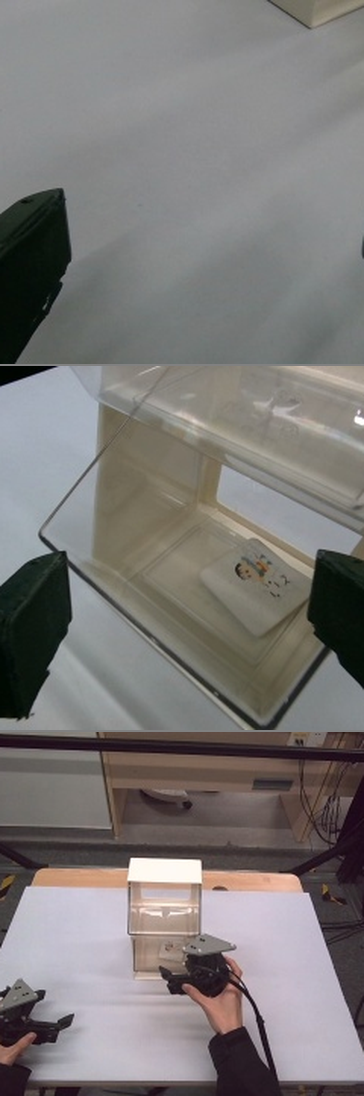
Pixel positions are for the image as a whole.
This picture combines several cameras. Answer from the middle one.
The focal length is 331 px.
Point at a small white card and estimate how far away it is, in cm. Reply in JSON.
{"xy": [254, 586], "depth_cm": 23.2}
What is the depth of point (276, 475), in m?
0.112
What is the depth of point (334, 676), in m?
0.194
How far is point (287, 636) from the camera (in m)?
0.207
